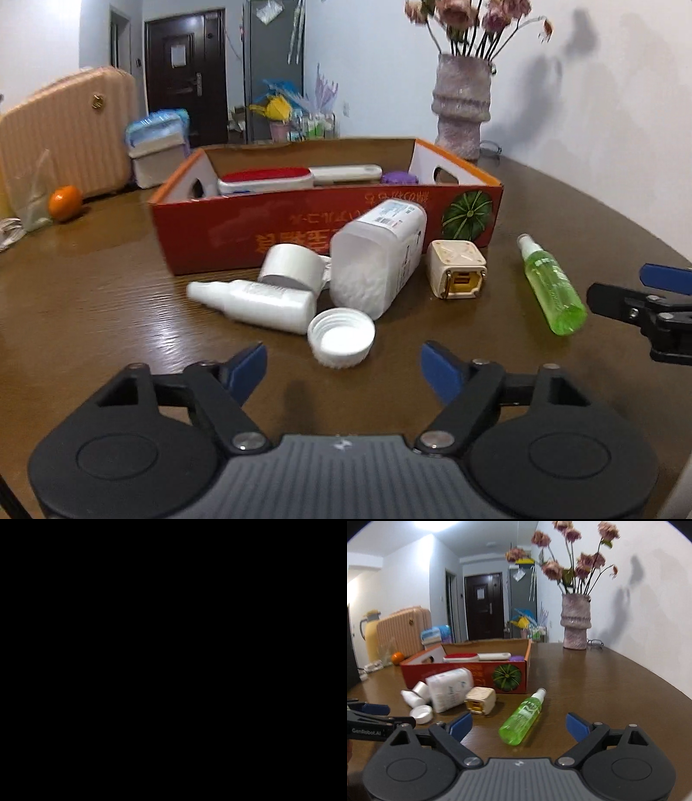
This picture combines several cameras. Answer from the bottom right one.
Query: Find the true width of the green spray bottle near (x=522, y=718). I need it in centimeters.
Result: 3.1 cm wide.
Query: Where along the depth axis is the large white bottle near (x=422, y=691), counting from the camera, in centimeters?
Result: Around 27.0 cm.
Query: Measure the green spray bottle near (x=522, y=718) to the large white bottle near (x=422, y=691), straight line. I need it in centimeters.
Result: My estimate is 20.5 cm.
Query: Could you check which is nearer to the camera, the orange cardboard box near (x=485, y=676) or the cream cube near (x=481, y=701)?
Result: Closer: the cream cube
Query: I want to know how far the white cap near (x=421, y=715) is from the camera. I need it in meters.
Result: It's roughly 0.233 m from the lens.
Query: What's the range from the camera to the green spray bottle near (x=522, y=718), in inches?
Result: 8.2 in from the camera.
